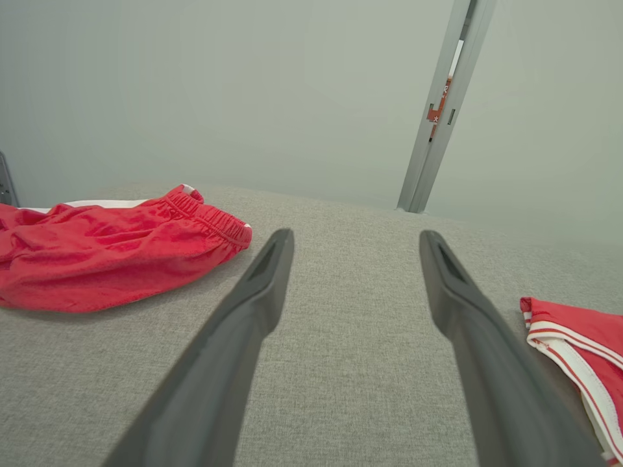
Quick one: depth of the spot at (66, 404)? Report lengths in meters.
0.197 meters
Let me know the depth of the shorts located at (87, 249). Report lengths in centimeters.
24.7 centimeters
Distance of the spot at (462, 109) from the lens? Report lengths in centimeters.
66.3 centimeters
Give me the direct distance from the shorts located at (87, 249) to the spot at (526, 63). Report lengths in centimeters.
80.2 centimeters
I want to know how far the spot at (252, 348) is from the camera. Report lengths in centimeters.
7.6 centimeters
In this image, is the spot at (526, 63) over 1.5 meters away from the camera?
No
